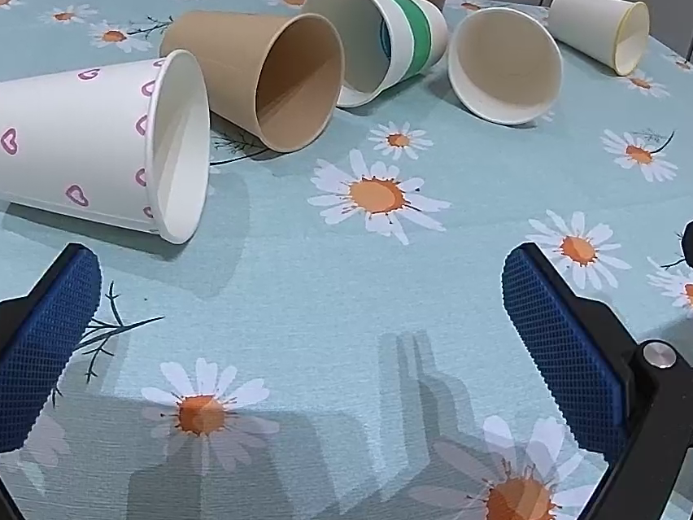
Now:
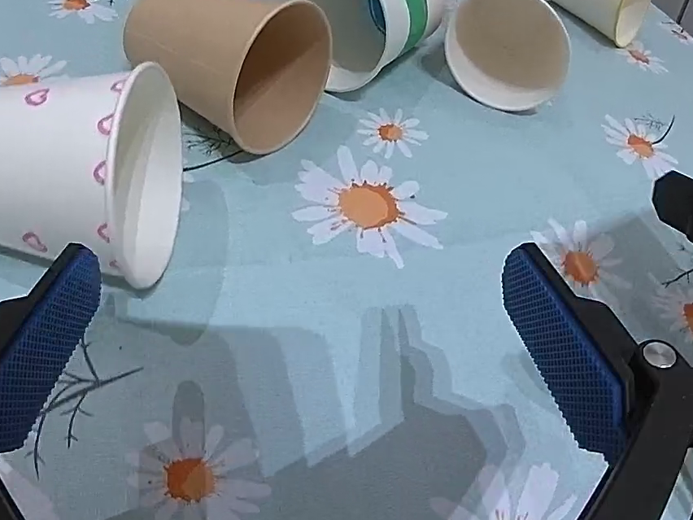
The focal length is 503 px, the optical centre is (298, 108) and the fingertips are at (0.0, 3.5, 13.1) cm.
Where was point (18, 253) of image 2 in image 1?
[57, 216]
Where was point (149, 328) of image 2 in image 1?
[173, 284]
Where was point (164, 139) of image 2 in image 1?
[196, 126]
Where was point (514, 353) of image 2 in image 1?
[514, 339]
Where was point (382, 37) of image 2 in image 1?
[388, 60]
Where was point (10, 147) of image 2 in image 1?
[62, 115]
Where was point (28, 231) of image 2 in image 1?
[72, 184]
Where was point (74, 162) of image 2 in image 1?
[119, 122]
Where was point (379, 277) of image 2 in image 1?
[386, 252]
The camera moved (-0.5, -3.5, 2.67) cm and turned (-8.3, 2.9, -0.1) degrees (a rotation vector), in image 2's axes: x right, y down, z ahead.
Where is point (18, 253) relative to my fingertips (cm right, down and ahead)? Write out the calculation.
Match in image 1: (57, 216)
Lens distortion: too large to triangulate
Depth ≈ 16.7 cm
Right of the camera ≈ -10.9 cm
Down from the camera ≈ 5.6 cm
From the fingertips = (right, down, depth) - fingertips = (-10.9, 5.6, 16.7) - (0.0, 3.5, 13.1) = (-10.9, 2.1, 3.6) cm
Would closing now pinch that exact spot? no
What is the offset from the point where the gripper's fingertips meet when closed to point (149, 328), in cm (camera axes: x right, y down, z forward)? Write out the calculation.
Match in image 1: (173, 284)
Lens distortion: too large to triangulate
Depth ≈ 15.5 cm
Right of the camera ≈ -5.1 cm
Down from the camera ≈ 7.5 cm
From the fingertips = (right, down, depth) - fingertips = (-5.1, 7.5, 15.5) - (0.0, 3.5, 13.1) = (-5.1, 4.0, 2.4) cm
Would closing now pinch that exact spot? no
